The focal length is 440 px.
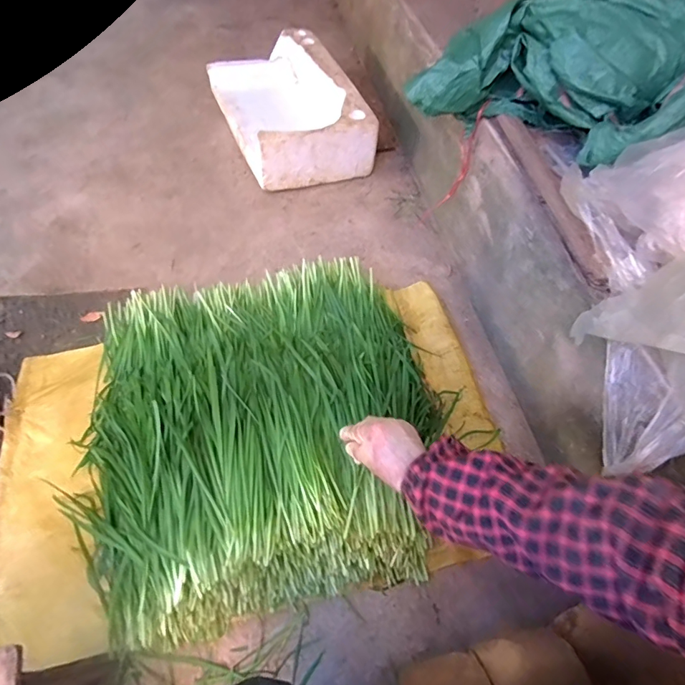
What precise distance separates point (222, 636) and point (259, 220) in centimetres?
93.3

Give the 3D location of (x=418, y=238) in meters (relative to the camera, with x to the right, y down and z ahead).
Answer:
(0.203, -0.279, 1.175)

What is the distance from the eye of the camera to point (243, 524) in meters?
0.569

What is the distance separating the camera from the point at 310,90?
1385mm

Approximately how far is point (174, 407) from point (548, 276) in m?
0.665

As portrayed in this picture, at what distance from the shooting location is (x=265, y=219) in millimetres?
1181

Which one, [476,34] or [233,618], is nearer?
[233,618]

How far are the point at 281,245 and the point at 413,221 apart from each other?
1.237ft

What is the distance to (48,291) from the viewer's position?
1.020 metres

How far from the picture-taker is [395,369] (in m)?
0.795

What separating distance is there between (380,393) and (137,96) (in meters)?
1.494

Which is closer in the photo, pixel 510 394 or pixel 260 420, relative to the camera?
pixel 260 420

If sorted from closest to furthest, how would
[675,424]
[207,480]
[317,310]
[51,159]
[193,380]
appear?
[675,424]
[207,480]
[193,380]
[317,310]
[51,159]

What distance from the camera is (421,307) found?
39.42 inches

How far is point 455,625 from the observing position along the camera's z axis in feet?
2.198

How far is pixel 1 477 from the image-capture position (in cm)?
79.1

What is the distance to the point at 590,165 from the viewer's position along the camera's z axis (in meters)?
0.693

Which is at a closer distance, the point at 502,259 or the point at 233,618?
the point at 233,618

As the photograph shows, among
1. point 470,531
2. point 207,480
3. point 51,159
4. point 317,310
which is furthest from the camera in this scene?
point 51,159

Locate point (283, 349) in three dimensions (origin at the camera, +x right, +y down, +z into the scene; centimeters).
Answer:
(-10.4, 1.2, 77.1)

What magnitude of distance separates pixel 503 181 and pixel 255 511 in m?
0.740

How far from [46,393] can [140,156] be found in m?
0.806

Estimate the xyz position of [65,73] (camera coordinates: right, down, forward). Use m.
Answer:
(-1.024, -0.995, 1.622)
